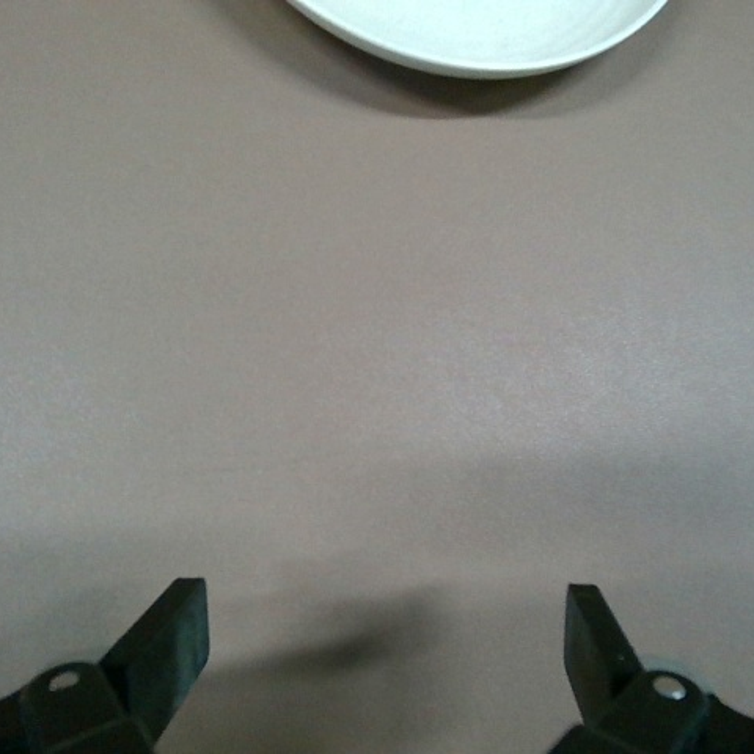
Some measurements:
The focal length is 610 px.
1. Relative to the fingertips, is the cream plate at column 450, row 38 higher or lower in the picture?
In the picture, the cream plate at column 450, row 38 appears higher than the fingertips.
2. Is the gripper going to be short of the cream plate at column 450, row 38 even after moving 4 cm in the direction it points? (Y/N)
Y
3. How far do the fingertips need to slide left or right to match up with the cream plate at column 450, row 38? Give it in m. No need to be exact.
About 0.02 m right.
